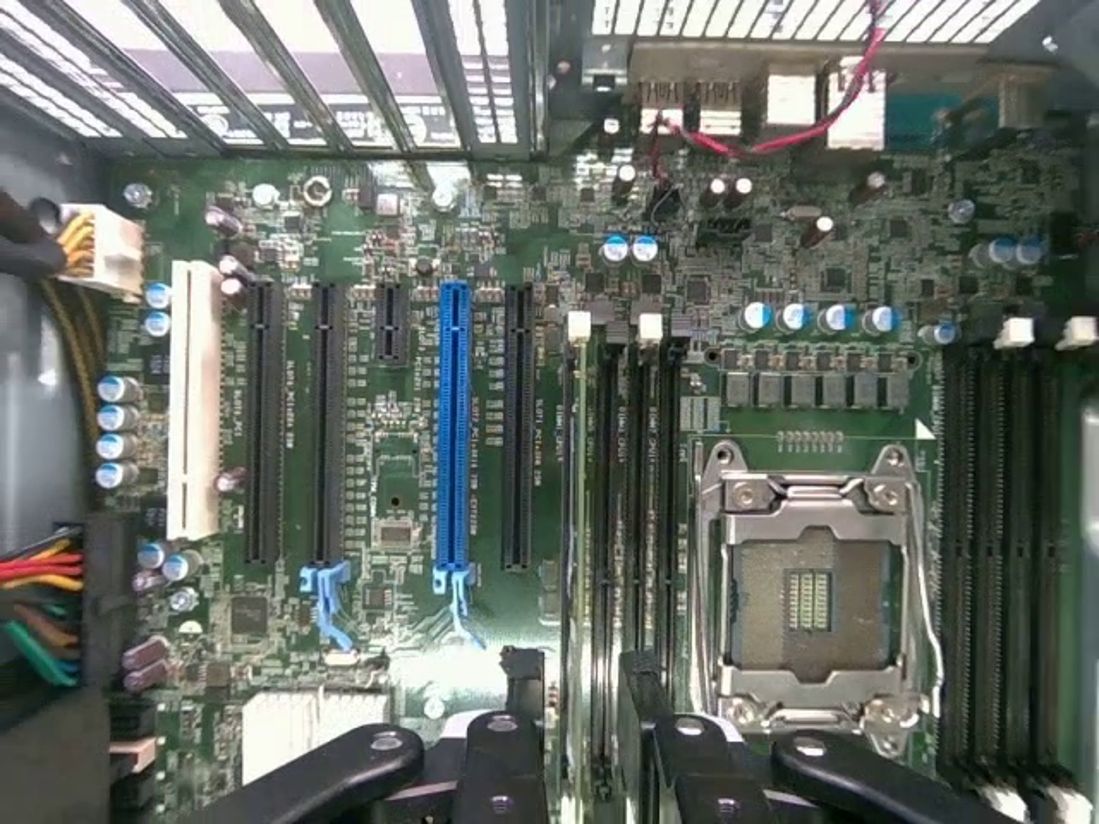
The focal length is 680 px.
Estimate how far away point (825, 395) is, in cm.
21.7
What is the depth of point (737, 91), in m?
0.205
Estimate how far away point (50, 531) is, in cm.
20.4
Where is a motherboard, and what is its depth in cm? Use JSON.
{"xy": [581, 411], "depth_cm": 21.8}
